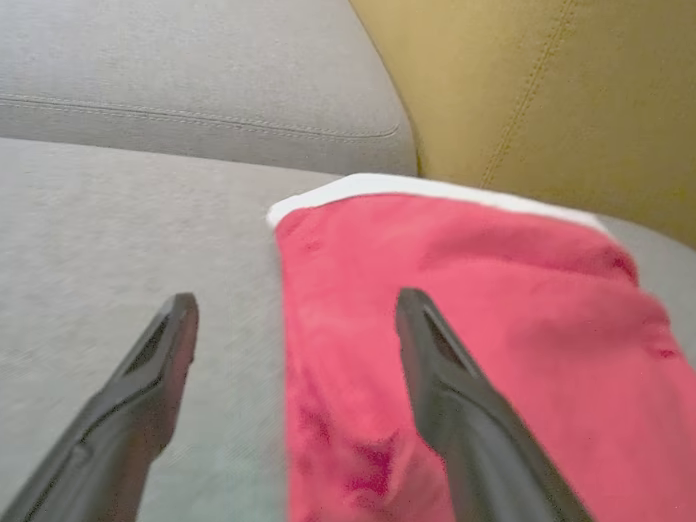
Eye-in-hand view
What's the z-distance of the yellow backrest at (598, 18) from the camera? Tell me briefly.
Around 0.378 m.
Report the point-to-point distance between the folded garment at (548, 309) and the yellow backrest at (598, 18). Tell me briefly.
Roughly 0.299 m in a straight line.
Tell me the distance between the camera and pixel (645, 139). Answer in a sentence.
It's 0.432 m away.
